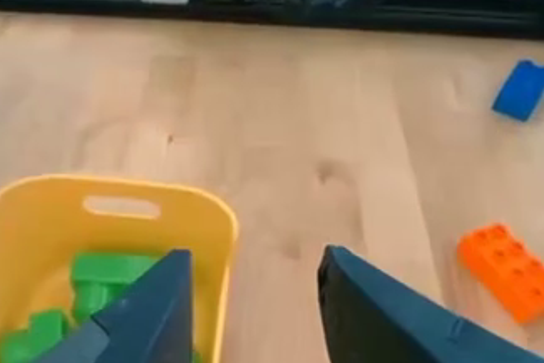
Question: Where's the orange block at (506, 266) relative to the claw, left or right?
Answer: For the orange block at (506, 266), it's right.

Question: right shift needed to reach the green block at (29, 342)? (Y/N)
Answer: N

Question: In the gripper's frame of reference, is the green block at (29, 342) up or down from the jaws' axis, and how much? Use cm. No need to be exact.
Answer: In the end effector's frame, the vertical correction needed to align with the green block at (29, 342) is 13 centimeters down.

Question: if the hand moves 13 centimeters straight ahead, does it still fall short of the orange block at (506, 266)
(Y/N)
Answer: Y

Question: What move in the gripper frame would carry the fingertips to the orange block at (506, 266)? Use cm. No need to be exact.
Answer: Move 19 centimeters right, 12 centimeters down and 22 centimeters forward.

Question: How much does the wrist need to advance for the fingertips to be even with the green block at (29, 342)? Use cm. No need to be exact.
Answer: The green block at (29, 342) is 16 centimeters ahead.

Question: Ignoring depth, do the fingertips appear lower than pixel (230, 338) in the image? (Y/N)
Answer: N.

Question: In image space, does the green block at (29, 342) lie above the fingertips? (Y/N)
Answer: N.

